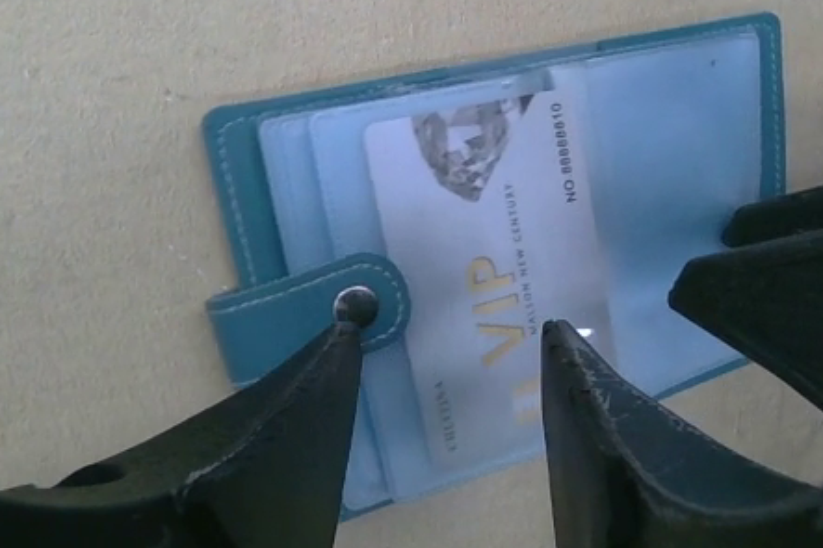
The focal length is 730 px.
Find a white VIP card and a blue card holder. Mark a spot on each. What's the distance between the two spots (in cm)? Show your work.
White VIP card: at (482, 186), depth ≈ 18.0 cm
Blue card holder: at (679, 108), depth ≈ 20.2 cm
Difference across the image ≈ 5.9 cm
Depth difference = 20.2 − 18.0 = 2.2 cm
Total distance = √(difference across the image² + depth difference²) = √(5.9² + 2.2²) = 6.3 cm
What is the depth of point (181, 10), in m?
0.159
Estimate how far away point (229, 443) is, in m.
0.083
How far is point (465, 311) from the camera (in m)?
0.181
